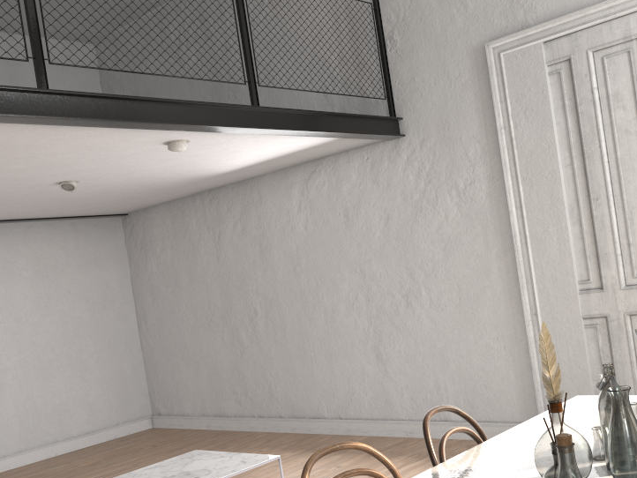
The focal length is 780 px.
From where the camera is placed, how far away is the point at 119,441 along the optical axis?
842 cm

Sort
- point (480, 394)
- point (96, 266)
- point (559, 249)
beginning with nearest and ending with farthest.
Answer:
point (559, 249), point (480, 394), point (96, 266)

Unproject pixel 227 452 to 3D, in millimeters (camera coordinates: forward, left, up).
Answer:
(5071, 596, -1396)

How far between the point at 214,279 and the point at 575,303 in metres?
3.93

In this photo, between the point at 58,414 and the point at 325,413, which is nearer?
the point at 325,413

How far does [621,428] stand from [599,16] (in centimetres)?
382

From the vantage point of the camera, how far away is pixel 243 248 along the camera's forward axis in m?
7.73

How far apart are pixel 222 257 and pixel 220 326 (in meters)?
0.73

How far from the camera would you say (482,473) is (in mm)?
2334

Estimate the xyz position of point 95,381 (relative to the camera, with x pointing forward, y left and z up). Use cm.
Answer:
(861, 243, -156)

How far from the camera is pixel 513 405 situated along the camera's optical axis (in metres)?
5.74

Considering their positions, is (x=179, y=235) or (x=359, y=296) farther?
(x=179, y=235)

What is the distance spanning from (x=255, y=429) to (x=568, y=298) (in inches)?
144

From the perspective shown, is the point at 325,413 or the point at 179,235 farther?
the point at 179,235

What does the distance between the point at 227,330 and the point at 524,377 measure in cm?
337

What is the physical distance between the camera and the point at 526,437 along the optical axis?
2.68 metres

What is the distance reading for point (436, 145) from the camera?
239 inches

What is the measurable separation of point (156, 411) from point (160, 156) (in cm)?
420

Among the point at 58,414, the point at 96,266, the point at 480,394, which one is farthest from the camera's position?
the point at 96,266

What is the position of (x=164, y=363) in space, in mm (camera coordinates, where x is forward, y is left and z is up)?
(8787, 1720, -1399)

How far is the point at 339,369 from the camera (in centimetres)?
695

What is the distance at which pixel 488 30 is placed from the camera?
5704mm

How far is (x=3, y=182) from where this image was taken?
5.86 metres
